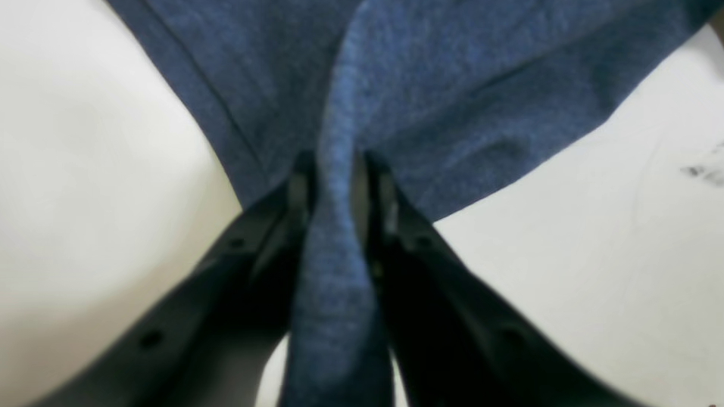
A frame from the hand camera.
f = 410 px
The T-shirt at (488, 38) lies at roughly 0.142 m from the camera.
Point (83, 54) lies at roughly 0.201 m from the camera.
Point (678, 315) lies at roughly 0.158 m from the camera.
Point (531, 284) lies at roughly 0.169 m from the camera.
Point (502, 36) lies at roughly 0.142 m from the camera.
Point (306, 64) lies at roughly 0.164 m from the camera.
